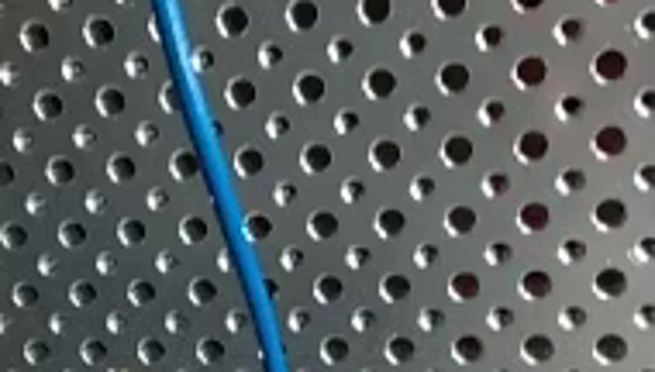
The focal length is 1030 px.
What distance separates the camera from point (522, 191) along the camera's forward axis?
0.29 metres

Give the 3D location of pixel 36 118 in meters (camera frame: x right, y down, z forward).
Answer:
(-0.087, -0.020, 0.313)

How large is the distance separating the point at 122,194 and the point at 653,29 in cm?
15.6

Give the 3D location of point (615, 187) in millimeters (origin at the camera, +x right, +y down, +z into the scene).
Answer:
(78, 1, 285)

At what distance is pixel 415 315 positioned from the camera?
30.5 centimetres

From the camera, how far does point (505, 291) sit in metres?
0.30

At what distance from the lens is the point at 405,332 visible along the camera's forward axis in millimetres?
307

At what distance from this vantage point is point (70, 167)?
1.052 feet

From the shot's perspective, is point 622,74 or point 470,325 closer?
point 622,74

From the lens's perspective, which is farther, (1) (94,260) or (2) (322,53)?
(1) (94,260)

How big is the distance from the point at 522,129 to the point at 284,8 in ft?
0.24

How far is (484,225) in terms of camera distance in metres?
0.29

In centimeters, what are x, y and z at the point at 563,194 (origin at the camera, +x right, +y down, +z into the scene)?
(6.5, 0.3, 28.8)

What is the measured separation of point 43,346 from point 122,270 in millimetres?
43

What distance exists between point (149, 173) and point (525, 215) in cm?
11.1

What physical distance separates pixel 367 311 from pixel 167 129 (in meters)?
0.08

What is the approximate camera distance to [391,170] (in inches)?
11.64

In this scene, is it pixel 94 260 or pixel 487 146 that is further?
pixel 94 260

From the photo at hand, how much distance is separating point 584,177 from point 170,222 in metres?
0.12

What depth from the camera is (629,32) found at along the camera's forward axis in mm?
275

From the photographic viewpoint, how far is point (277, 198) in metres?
0.31
